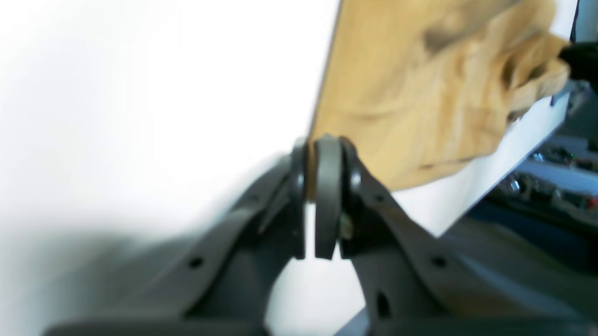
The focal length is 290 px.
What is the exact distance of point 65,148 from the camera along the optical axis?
0.085 metres

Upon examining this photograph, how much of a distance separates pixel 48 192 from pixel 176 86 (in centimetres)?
4.6

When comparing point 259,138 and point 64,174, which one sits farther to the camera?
point 259,138

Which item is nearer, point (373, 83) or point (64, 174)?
point (64, 174)

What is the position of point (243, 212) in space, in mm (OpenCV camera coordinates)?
(-15, 12, 83)

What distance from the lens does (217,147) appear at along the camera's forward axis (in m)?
0.112

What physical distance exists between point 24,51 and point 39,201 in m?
0.039

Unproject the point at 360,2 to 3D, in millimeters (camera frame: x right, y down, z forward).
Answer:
(28, -75, 130)

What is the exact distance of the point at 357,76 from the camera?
0.452 ft

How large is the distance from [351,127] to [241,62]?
59 millimetres

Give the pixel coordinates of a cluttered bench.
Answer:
[576, 190]

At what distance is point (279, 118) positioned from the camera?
0.125 m

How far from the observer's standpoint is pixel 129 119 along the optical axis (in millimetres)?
92

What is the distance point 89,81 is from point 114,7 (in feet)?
0.070

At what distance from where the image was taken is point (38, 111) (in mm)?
79

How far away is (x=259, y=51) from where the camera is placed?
0.112 metres

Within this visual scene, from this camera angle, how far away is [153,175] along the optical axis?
101 millimetres
